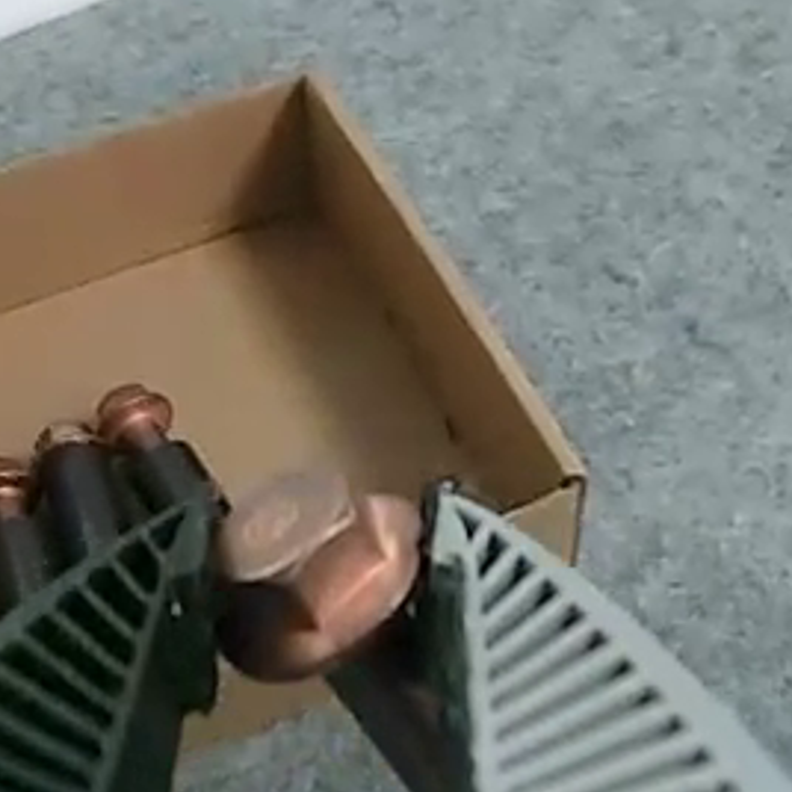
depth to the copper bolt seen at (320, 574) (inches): 5
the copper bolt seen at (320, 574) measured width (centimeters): 2
